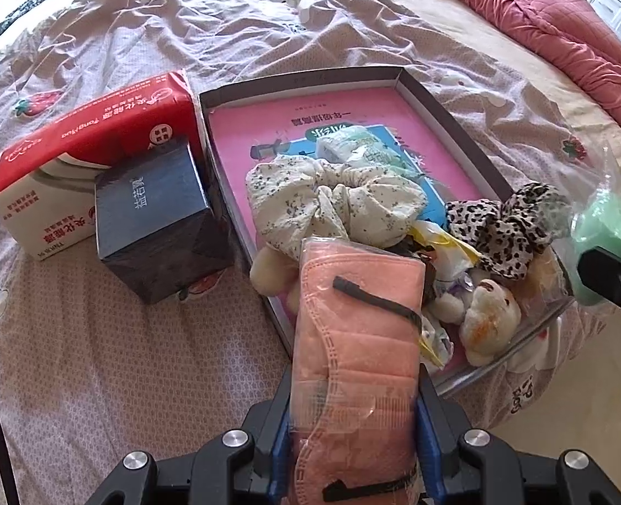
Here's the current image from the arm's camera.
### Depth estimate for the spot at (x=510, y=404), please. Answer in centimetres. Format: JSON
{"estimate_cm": 24.2}

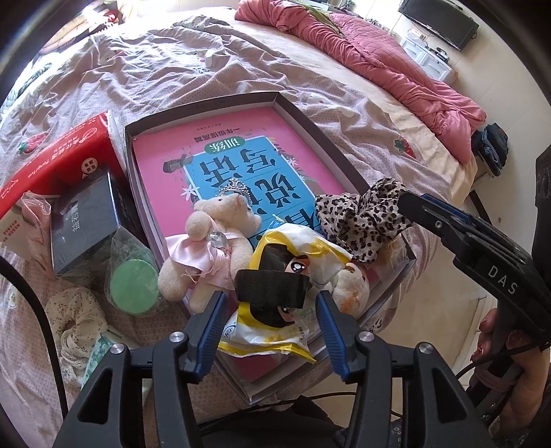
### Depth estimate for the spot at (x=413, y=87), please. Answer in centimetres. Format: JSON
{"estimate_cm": 45.9}

